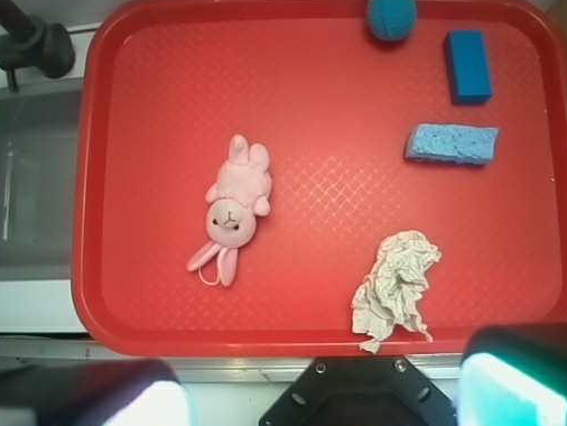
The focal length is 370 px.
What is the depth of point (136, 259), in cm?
29.5
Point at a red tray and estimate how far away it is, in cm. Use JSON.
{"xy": [101, 302], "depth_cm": 28.8}
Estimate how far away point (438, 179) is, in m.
0.302
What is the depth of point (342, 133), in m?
0.304
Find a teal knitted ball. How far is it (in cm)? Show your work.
Pixel: (390, 14)
Edge pixels: (366, 14), (416, 14)
Span in pixels = 416 - 366 = 50 px
True span ≈ 4.0 cm
Depth = focal length · true span / span in pixels = 370 · 4.0 / 50 = 29.6 cm
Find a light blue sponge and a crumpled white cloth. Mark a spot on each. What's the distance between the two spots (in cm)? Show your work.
Light blue sponge: pixel (453, 144), depth ≈ 28.4 cm
Crumpled white cloth: pixel (397, 285), depth ≈ 26.8 cm
Gap across the image ≈ 11.7 cm
Depth gap = 28.4 - 26.8 = 1.6 cm
Straight-line distance = √(gap across the image² + depth gap²) = √(11.7² + 1.6²) = 11.8 cm
